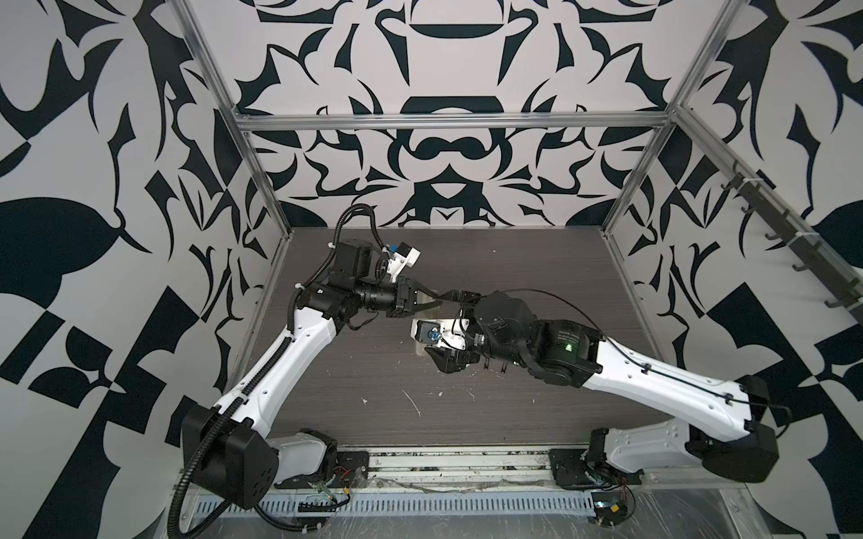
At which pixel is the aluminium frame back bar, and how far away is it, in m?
(247, 122), 0.943 m
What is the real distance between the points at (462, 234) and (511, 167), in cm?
31.2
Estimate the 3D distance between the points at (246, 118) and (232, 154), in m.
0.12
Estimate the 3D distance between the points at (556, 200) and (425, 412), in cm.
82.3
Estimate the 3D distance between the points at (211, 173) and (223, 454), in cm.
74.7
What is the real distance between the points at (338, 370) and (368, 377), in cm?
8.3
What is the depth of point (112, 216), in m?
0.60
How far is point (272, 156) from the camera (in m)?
1.04
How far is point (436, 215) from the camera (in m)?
1.24
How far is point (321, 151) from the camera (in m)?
1.03
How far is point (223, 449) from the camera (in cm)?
38.7
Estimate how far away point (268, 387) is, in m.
0.44
